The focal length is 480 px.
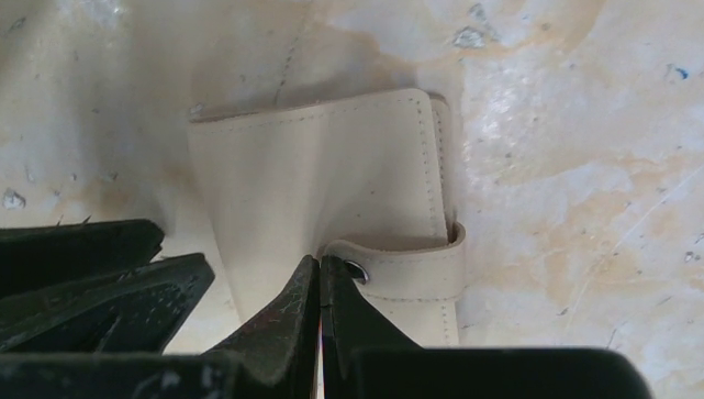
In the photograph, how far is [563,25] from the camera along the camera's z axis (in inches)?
5.15

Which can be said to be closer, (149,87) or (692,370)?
(149,87)

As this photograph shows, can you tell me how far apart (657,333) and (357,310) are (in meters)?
0.13

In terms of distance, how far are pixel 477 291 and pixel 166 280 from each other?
10.4 cm

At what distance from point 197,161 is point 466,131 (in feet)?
0.29

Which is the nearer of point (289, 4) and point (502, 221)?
point (289, 4)

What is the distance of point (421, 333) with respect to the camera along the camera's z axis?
0.17 meters

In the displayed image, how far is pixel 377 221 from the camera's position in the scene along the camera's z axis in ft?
0.50

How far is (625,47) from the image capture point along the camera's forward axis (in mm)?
132

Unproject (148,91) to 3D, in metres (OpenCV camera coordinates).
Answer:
(-0.065, -0.035, 0.150)

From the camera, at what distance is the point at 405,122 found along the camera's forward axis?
141 mm

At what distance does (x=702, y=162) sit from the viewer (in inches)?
5.63

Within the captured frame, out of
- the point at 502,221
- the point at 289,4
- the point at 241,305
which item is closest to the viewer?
the point at 289,4

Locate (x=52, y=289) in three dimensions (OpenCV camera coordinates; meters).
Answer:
(-0.073, 0.022, 0.112)

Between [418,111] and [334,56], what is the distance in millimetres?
30

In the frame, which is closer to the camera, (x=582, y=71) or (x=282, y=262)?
(x=582, y=71)

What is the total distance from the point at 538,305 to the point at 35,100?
0.19m

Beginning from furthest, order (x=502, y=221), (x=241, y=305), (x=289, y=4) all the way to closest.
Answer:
(x=241, y=305), (x=502, y=221), (x=289, y=4)

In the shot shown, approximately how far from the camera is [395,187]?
0.15 m

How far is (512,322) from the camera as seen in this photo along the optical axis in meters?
0.17

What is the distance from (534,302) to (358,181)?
0.08 meters

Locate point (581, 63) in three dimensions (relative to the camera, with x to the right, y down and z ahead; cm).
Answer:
(6.4, -3.8, 13.4)

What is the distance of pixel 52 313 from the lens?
0.10 meters
